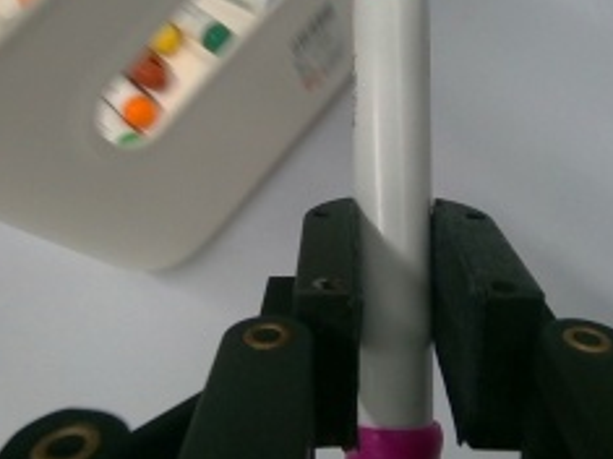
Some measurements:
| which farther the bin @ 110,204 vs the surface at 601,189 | the surface at 601,189 |
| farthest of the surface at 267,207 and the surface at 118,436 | the surface at 267,207 |
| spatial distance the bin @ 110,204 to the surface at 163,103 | 11.0 centimeters |
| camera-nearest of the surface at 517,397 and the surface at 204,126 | the surface at 517,397 |
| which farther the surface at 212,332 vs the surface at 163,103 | the surface at 163,103 |
